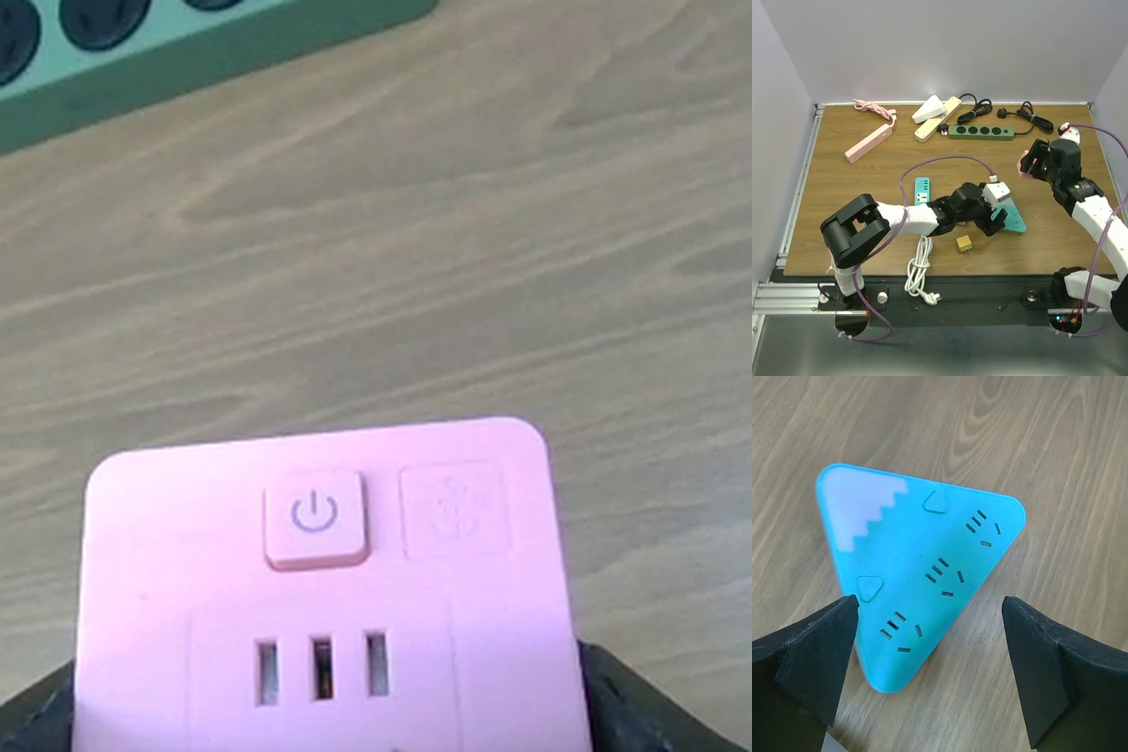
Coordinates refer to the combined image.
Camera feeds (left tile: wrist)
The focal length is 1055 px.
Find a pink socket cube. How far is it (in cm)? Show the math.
Pixel: (325, 742)
Opposite edges: (76, 718), (582, 673)
Apparent size = √((582 − 76)² + (718 − 673)²) = 508 px
Physical size ≈ 5.9 cm
Distance from the camera = focal length × physical size / apparent size = 1055 × 5.9 / 508 = 12.3 cm
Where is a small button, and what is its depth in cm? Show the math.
Pixel: (314, 519)
Opposite edges: (267, 521), (366, 516)
Apparent size = √((366 − 267)² + (521 − 516)²) = 99 px
Physical size ≈ 1.2 cm
Distance from the camera = focal length × physical size / apparent size = 1055 × 1.2 / 99 = 12.8 cm
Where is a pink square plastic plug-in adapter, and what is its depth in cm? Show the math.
Pixel: (314, 588)
Opposite edges: (75, 718), (581, 673)
Apparent size = √((581 − 75)² + (718 − 673)²) = 508 px
Physical size ≈ 5.9 cm
Distance from the camera = focal length × physical size / apparent size = 1055 × 5.9 / 508 = 12.3 cm
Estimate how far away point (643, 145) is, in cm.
32.5
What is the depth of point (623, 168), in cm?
32.6
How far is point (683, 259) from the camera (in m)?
0.32
